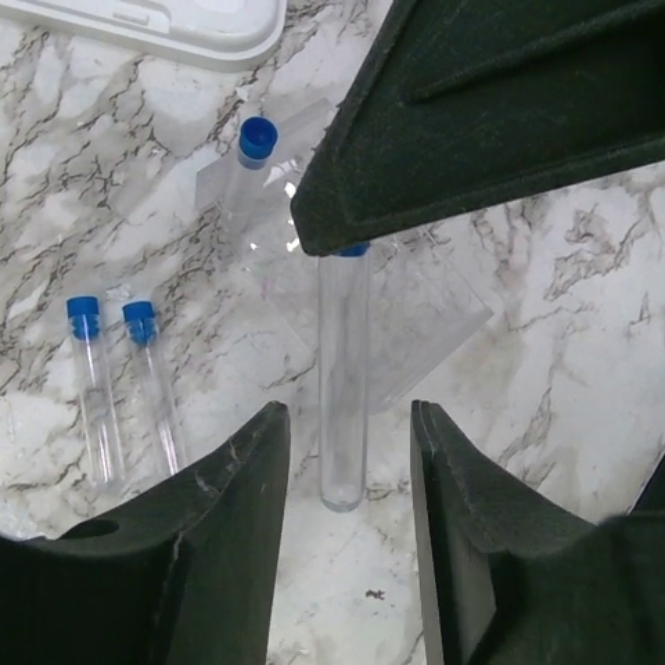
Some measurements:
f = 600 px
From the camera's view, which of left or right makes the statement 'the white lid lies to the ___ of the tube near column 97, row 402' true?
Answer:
Right.
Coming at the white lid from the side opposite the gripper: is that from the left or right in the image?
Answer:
Left.
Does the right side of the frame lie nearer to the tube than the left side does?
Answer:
No.
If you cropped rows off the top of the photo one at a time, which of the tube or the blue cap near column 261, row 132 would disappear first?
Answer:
The blue cap.
